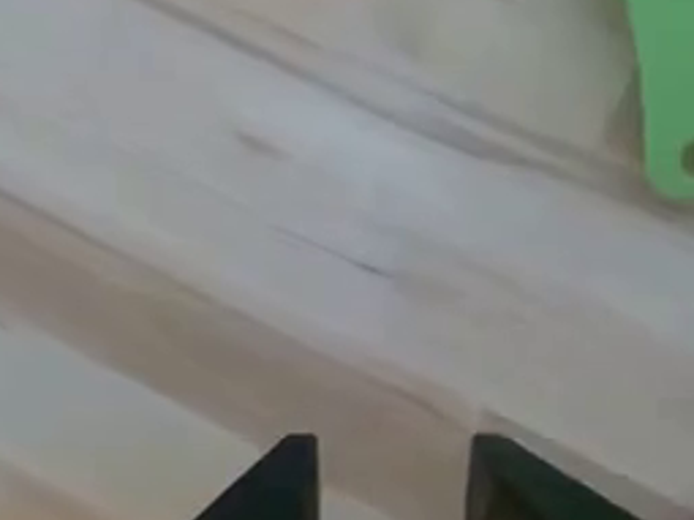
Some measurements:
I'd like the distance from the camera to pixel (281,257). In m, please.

approximately 0.282 m

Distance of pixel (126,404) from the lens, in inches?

approximately 11.1 in

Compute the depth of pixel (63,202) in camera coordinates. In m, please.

approximately 0.292 m

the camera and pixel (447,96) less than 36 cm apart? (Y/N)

Y

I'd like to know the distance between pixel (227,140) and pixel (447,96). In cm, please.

approximately 7.1 cm

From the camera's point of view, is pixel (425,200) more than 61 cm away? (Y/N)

N

